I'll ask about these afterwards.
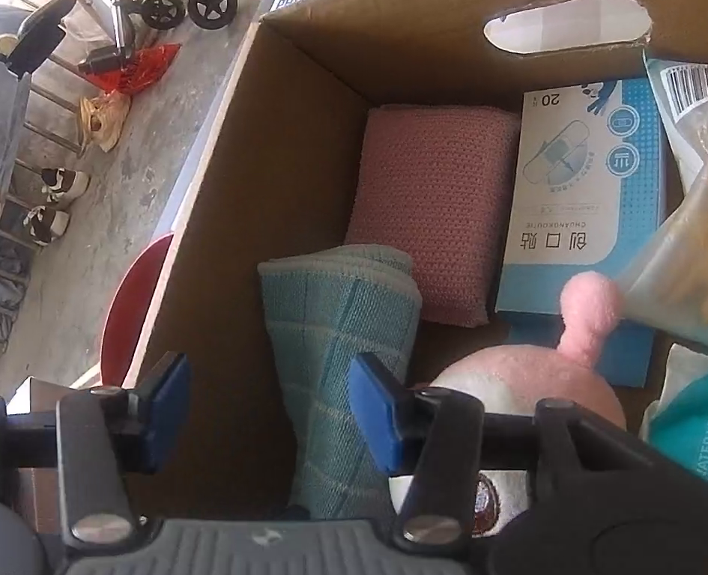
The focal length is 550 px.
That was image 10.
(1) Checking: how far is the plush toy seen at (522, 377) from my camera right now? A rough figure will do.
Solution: 0.18 metres.
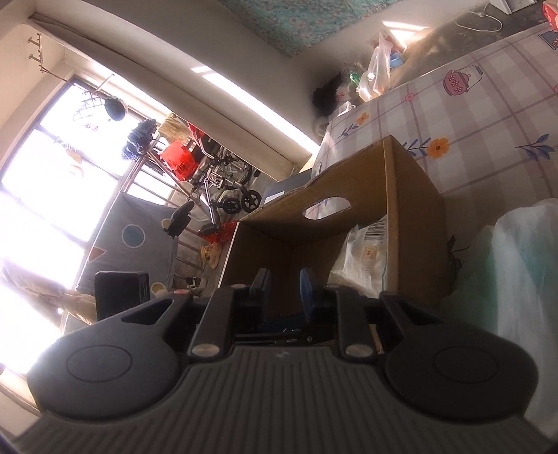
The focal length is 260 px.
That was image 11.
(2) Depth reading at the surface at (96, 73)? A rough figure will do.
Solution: 1.94 metres.
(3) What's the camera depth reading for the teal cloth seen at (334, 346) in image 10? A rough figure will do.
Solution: 0.23 metres.
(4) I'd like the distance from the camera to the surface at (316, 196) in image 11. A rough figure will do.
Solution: 0.34 metres.
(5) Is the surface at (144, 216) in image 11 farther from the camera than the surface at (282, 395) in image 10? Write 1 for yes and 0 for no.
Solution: 1
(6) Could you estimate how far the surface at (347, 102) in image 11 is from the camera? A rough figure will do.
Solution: 1.48 metres.
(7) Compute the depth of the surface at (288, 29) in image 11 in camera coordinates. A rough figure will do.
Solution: 1.42 metres.
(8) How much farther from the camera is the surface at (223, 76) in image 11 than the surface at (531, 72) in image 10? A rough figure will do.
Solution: 1.06 metres.
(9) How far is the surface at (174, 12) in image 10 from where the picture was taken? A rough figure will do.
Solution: 1.79 metres.
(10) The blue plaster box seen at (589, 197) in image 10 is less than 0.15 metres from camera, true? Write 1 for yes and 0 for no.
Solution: 0
